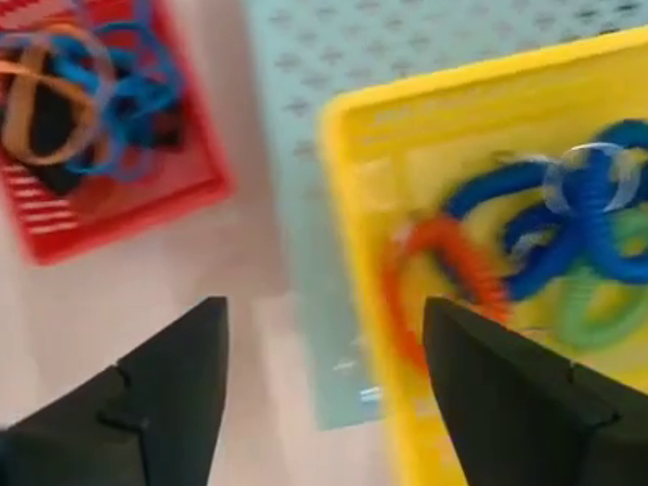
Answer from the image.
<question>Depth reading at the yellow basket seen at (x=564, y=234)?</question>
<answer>7 inches</answer>
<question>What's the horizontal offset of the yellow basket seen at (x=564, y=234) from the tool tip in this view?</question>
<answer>right 3 inches</answer>
